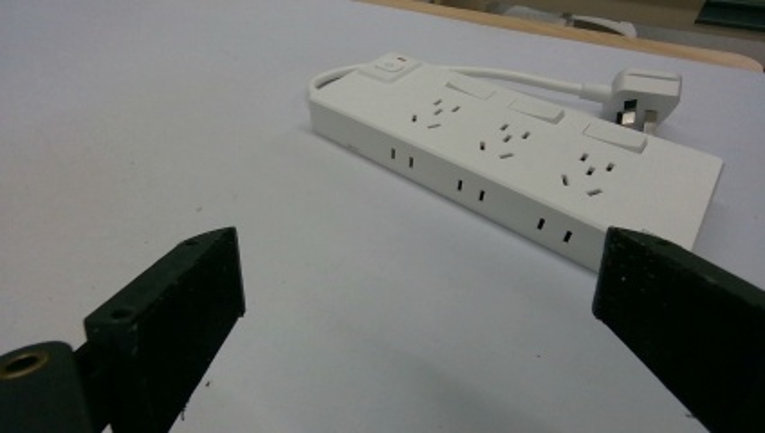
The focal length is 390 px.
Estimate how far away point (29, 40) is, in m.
0.386
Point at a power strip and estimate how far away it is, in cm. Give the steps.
Position in the image: (558, 174)
Edges: (311, 97), (699, 228)
Apparent size = sqrt((699 - 311)**2 + (228 - 97)**2) = 410 px
Physical size ~ 21.0 cm
Distance = focal length * physical size / apparent size = 390 * 21.0 / 410 = 20.0 cm
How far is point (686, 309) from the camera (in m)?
0.072
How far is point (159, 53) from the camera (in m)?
0.358
